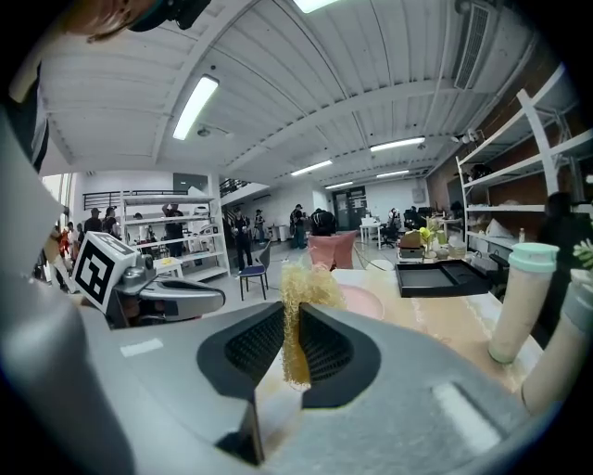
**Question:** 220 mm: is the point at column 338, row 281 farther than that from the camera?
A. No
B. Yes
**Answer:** B

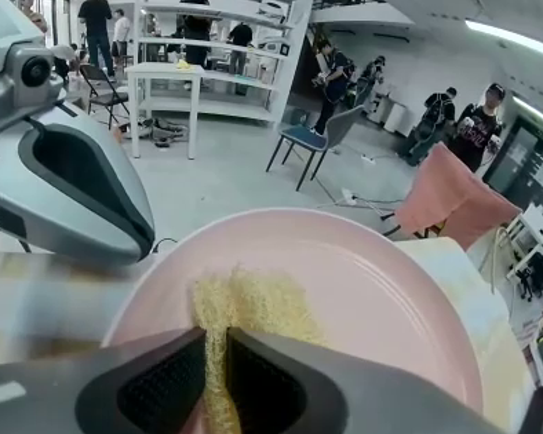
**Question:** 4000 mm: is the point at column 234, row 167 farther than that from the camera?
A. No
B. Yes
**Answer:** A

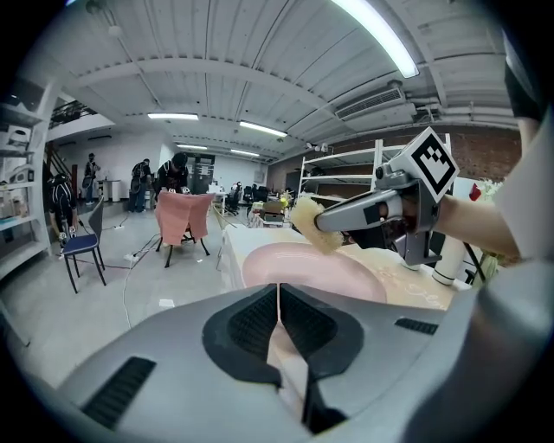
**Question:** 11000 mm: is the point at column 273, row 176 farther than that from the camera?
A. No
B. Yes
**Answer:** A

